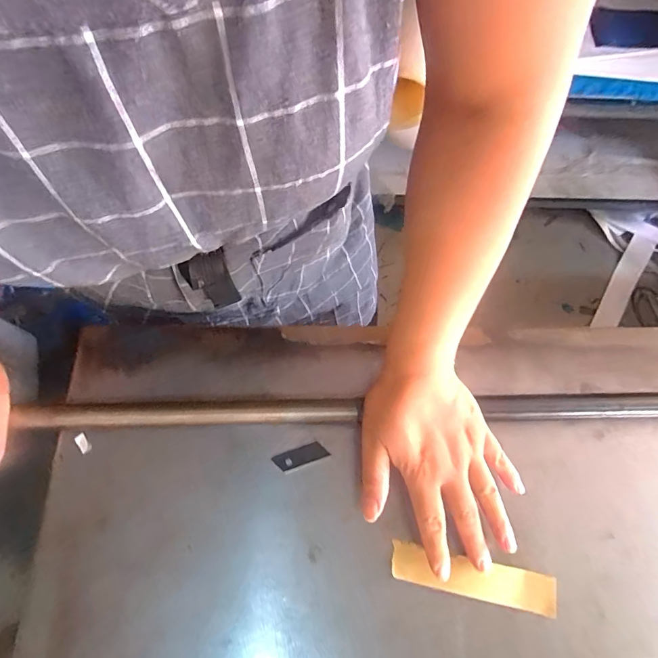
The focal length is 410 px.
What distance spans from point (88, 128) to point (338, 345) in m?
0.281

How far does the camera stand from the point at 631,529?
343 mm

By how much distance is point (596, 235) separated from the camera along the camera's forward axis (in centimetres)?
150.2

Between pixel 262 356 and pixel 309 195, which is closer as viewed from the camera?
pixel 309 195

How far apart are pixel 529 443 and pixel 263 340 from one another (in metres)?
0.260

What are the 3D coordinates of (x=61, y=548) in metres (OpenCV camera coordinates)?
(-0.208, 0.171, 0.316)

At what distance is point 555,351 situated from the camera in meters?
0.408

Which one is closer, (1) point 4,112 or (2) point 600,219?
(1) point 4,112

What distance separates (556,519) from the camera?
34.5 centimetres

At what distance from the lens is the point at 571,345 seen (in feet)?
1.350

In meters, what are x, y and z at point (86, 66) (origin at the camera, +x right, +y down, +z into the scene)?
(-0.073, -0.079, 0.123)

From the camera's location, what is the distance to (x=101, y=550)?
31.9cm

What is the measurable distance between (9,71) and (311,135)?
9.7 centimetres

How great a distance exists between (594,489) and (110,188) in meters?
0.421

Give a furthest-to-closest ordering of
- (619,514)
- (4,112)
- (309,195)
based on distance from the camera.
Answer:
(619,514), (309,195), (4,112)

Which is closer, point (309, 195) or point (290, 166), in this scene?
point (290, 166)

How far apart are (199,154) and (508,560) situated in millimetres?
369

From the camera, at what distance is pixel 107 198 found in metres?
0.163

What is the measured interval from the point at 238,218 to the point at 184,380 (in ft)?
0.693

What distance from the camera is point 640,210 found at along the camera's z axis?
4.976 feet

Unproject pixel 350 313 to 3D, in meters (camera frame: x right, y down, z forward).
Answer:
(0.032, -0.024, 0.616)

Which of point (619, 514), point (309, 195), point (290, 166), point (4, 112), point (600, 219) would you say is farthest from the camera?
point (600, 219)

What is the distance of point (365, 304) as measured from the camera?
638 millimetres
